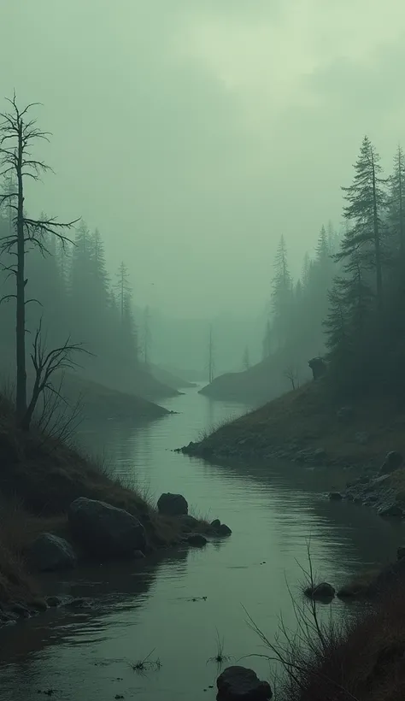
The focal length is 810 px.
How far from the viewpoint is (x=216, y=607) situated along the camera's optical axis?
877 inches

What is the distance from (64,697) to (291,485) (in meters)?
37.4

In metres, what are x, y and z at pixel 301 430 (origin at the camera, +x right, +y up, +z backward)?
(8.30, -6.72, -68.19)

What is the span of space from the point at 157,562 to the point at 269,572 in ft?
13.0

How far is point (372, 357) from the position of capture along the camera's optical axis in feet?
227

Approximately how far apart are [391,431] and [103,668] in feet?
155

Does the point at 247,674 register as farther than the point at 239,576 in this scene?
No

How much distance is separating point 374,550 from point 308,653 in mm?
16974

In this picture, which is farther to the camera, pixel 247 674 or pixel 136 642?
pixel 136 642

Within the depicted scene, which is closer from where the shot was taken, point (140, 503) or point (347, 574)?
point (347, 574)

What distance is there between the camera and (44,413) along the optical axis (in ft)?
112

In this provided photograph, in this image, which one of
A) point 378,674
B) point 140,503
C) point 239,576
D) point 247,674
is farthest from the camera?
point 140,503

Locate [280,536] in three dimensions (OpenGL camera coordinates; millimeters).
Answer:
(3249, -7723, -33688)

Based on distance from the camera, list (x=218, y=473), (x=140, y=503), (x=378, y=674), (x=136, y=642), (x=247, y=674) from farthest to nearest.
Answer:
(x=218, y=473) → (x=140, y=503) → (x=136, y=642) → (x=247, y=674) → (x=378, y=674)

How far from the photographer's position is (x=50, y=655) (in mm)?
17422

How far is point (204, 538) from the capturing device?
32656mm

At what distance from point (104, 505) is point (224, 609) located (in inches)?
301

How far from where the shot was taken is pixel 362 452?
195 ft

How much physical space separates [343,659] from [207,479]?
42706mm

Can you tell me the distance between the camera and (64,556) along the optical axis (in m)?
26.1

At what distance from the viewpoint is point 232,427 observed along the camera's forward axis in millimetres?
75250

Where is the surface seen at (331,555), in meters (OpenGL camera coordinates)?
(4.83, -7.63, -30.22)

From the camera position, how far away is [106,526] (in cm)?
2820
